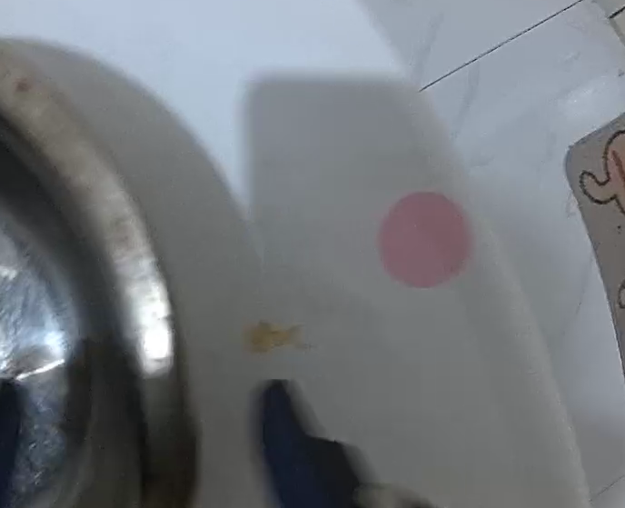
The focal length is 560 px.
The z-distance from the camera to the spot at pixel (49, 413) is 14 cm.
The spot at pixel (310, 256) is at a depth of 15 cm.
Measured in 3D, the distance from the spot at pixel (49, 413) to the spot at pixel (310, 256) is 8 cm.
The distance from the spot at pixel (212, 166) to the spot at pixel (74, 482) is 9 cm.
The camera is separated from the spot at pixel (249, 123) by 14 cm.
